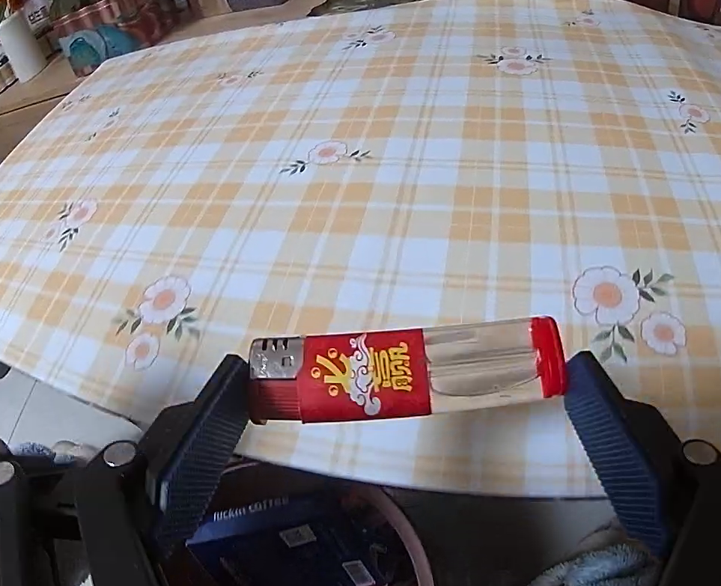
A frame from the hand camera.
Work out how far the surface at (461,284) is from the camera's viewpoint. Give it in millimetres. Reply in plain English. The z-distance from the camera to the surface at (461,284) is 251 mm.
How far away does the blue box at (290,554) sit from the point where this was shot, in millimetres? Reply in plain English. From the lens, the blue box at (290,554) is about 364 mm away.
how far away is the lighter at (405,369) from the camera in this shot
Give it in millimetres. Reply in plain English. The distance between the lens and the lighter at (405,369) is 115 mm.
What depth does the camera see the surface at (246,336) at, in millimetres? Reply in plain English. The surface at (246,336) is at a depth of 257 mm.
